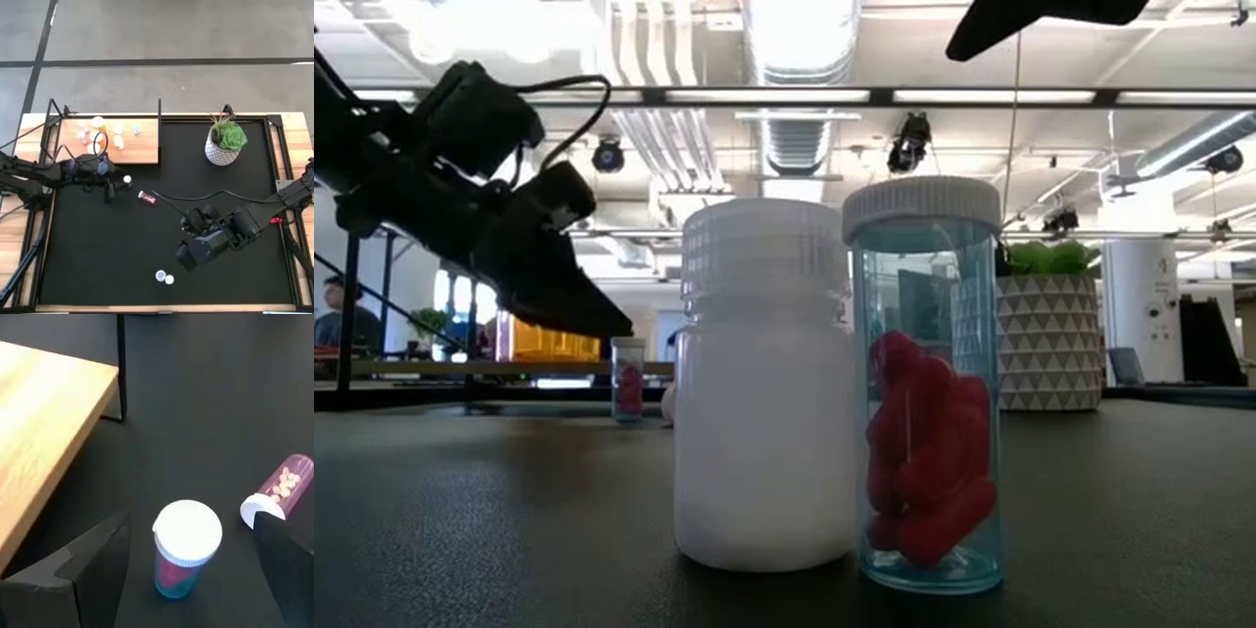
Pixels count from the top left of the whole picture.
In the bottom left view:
Measured at the fingertips, my distance to the pink bottle at x=281, y=488 is 9.5 centimeters.
Measured at the fingertips, my distance to the upright white-capped bottle at x=185, y=545 is 1.0 centimeters.
